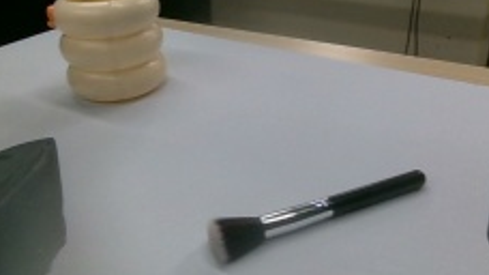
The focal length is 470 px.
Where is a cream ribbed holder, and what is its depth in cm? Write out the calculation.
Pixel: (106, 39)
Edge pixels: (61, 50), (161, 35)
Span in the image = sqrt((161 - 61)^2 + (50 - 35)^2) = 101 px
Actual span ≈ 9.6 cm
Distance = focal length * actual span / span in the image = 470 * 9.6 / 101 = 44.7 cm
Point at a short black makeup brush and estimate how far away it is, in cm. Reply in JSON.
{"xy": [318, 213], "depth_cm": 27.8}
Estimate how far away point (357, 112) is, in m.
0.407
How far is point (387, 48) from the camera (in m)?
1.581
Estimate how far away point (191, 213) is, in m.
0.299
